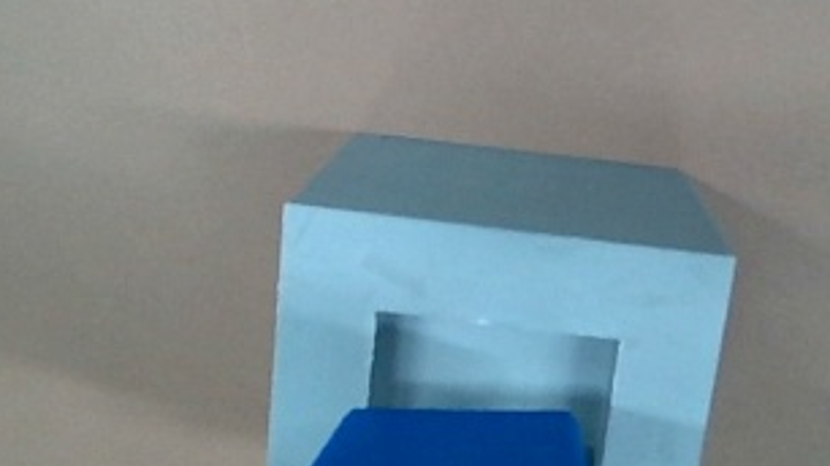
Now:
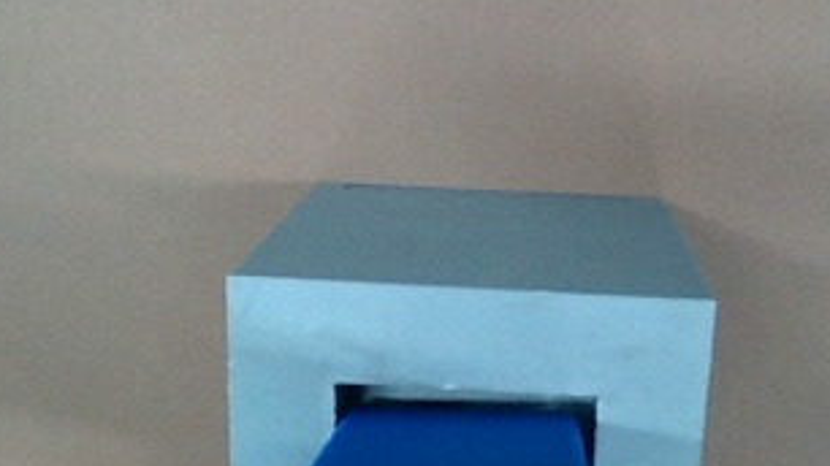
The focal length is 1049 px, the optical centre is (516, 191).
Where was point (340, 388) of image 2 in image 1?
[381, 316]
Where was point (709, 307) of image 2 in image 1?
[729, 263]
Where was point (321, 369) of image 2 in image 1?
[365, 297]
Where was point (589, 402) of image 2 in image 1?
[611, 349]
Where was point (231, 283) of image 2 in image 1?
[288, 210]
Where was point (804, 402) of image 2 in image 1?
[800, 372]
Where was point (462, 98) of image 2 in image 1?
[500, 61]
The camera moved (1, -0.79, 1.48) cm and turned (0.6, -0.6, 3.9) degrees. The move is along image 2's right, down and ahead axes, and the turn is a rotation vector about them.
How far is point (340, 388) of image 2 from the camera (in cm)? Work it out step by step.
In image 1: (381, 316)
Lens distortion: small
With the camera's turn undone = (381, 316) rotated by (-0.6, 0.6, -3.9) degrees = (401, 336)
Shift in x = 401 - 340 = 61 px
Pixels from centre = 401 - 516 = -115 px
Depth = (focal length * move right - pixels from centre * move ahead) / shift = (1049 * 1 - (-115) * 1.48) / 61 = (1049 - (-170.2)) / 61 = 1219.2 / 61 = 20.0 cm
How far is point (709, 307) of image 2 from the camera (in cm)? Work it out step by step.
In image 1: (729, 263)
Lens distortion: small
With the camera's turn undone = (729, 263) rotated by (-0.6, 0.6, -3.9) degrees = (745, 259)
Shift in y = 259 - 307 = -48 px
Pixels from centre = 259 - 191 = 68 px
Depth = (focal length * move down - pixels from centre * move ahead) / shift = (1049 * (-0.79) - 68 * 1.48) / (-48) = (-828.71 - 100.64) / (-48) = -929.35 / (-48) = 19.4 cm
